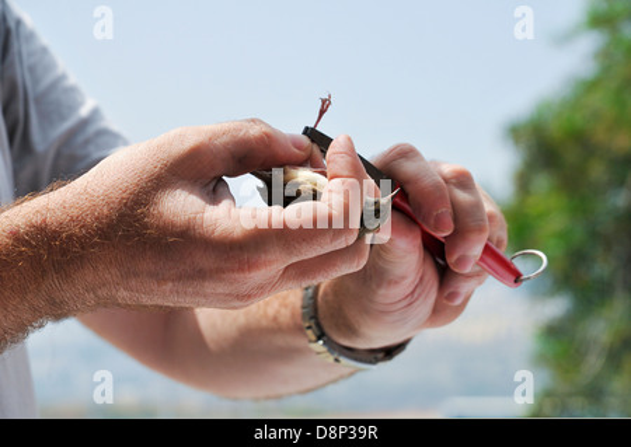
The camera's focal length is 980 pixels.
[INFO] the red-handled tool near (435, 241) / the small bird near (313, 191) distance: 13.5 centimeters.
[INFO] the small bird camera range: 47.9 centimeters.
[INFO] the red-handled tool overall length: 15.7 centimeters.
